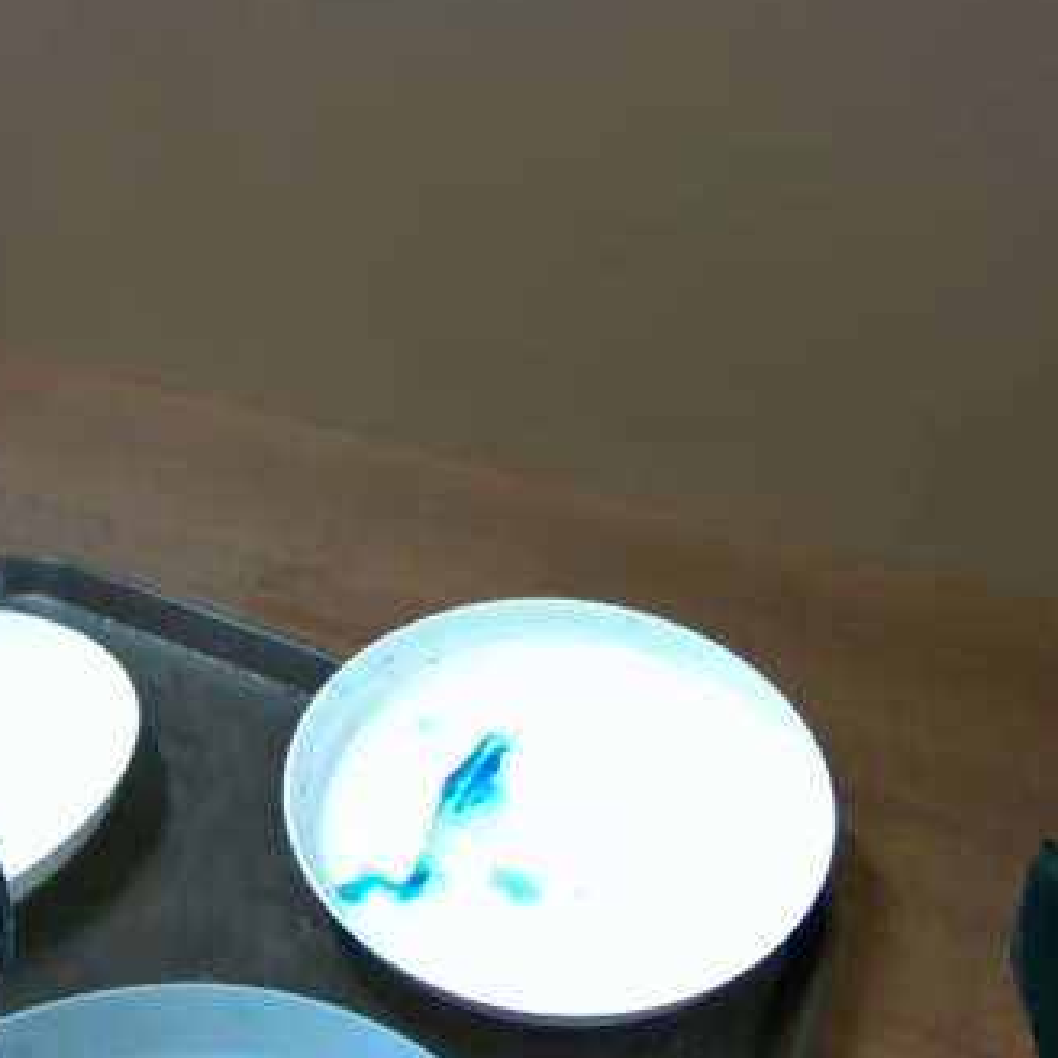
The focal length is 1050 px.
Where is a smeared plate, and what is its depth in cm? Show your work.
Location: (562, 808)
Opposite edges: (285, 812), (833, 812)
Span in the image = 833 - 285 = 548 px
True span ≈ 17.8 cm
Distance = focal length * true span / span in the image = 1050 * 17.8 / 548 = 34.1 cm
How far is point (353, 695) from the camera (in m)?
0.39
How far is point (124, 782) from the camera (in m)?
0.37
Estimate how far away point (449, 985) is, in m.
0.29
